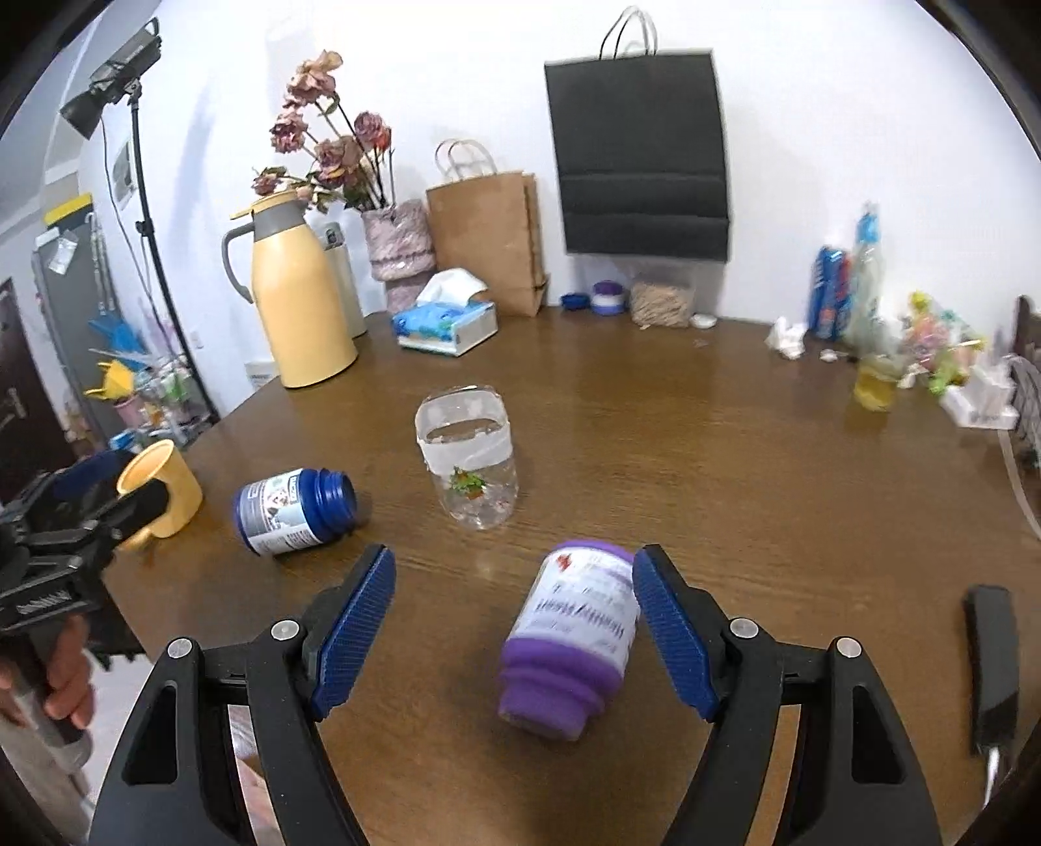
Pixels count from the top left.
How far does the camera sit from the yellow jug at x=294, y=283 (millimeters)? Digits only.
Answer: 489
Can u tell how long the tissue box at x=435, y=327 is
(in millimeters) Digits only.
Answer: 167
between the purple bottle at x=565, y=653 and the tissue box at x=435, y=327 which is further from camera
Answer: tissue box
